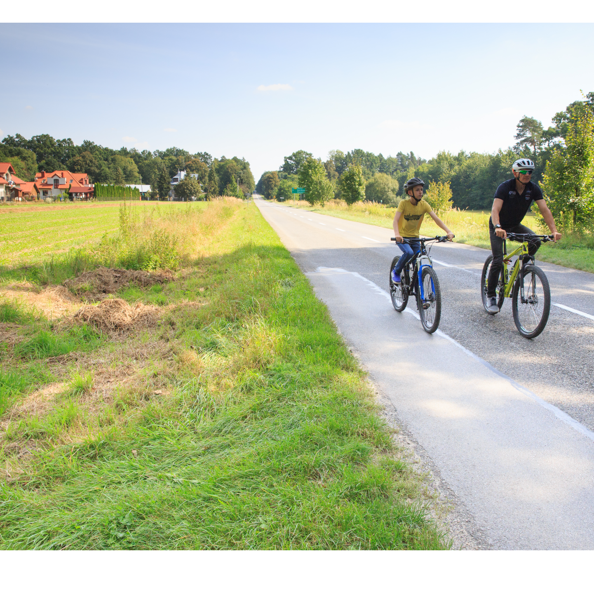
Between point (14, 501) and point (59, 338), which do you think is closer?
point (14, 501)

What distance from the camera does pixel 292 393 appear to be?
4.19 metres

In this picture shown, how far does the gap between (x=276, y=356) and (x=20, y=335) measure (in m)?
3.82

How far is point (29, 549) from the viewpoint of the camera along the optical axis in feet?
8.37

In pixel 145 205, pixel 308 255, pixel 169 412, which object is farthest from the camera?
pixel 145 205

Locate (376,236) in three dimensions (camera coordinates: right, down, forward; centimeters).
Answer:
(356, -273, 2047)

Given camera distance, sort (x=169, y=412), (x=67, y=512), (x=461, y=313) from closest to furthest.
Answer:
(x=67, y=512) < (x=169, y=412) < (x=461, y=313)

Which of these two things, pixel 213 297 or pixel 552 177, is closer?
pixel 213 297

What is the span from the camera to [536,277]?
587cm

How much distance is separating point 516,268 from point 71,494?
5.75m

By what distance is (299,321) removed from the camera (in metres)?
6.24

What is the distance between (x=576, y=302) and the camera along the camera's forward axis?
7.56 m

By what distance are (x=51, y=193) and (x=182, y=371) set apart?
2032cm

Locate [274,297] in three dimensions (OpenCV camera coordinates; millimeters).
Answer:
(-374, 5, 7520)

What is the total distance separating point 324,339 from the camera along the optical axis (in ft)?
18.1

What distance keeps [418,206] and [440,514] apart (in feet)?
17.2

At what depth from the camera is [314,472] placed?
3001 mm

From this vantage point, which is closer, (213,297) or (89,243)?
(213,297)

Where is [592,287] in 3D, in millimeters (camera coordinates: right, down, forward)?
(5714, -186, 8850)

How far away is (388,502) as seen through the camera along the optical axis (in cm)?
263

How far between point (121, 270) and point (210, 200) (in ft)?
89.5

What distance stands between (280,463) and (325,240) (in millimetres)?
16675

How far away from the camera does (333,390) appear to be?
416 cm
